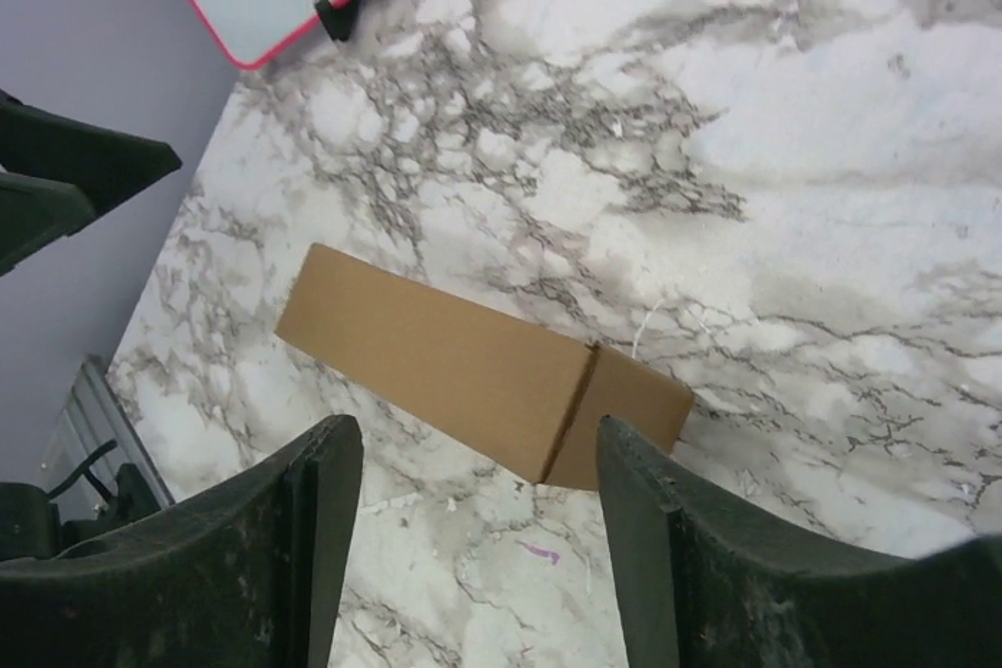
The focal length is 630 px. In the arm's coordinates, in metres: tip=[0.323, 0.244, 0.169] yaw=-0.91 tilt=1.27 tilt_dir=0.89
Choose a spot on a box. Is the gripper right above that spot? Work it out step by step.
Box: at (514, 387)
Spot straight below the gripper: (700, 483)
Gap right in the picture: about -0.031 m
Gap up in the picture: about 0.028 m
Picture right, in the arm's axes = (cos(yaw), sin(yaw)) = (cos(-0.91), sin(-0.91)) = (0.614, -0.790)
Picture up, in the arm's axes = (-sin(yaw), cos(yaw)) = (0.790, 0.614)
Move = gap right * picture right + gap up * picture up = -0.031 * (0.614, -0.790) + 0.028 * (0.790, 0.614) = (0.003, 0.042) m
Goal = tip + move = (0.323, 0.244) + (0.003, 0.042) = (0.326, 0.286) m
Length of the move = sqrt(0.003^2 + 0.042^2) = 0.042 m
Lined up (within 0.02 m)? 0.042 >= 0.02, so no
